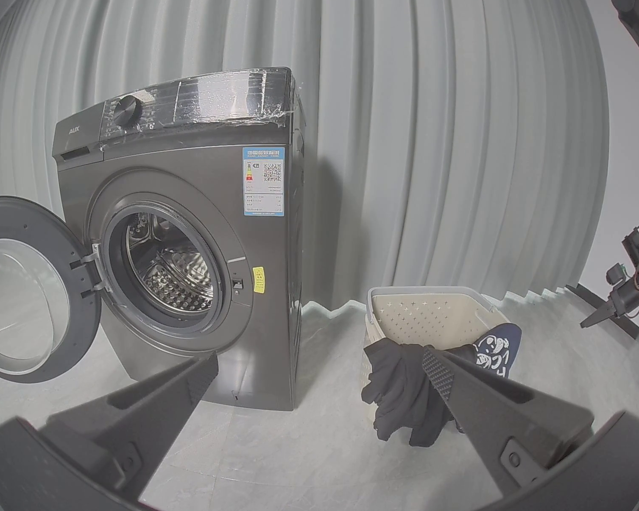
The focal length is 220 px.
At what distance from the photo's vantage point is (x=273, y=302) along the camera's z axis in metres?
0.421

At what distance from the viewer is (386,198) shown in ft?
2.956

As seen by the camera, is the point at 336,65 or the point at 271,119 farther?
the point at 336,65

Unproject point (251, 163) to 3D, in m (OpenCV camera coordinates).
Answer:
(-0.107, -0.144, 0.319)

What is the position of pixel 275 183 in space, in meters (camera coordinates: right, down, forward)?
(-0.069, -0.114, 0.334)

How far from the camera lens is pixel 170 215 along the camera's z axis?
35.4 centimetres

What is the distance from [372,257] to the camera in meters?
1.026

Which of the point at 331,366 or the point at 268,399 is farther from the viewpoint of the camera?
the point at 331,366

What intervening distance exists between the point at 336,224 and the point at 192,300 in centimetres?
60.9

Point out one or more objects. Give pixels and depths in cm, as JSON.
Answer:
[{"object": "steel drum", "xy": [166, 266], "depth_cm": 69.6}]

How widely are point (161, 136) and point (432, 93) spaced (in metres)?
0.981

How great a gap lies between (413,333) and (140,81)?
1.541 meters

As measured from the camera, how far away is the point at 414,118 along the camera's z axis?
2.498 feet

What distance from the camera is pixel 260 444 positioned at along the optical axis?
49.5cm

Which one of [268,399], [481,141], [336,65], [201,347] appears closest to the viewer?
[201,347]

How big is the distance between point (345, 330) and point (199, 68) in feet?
4.198

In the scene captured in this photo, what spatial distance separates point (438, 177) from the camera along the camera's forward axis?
0.841 m

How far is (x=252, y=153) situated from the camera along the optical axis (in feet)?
1.026
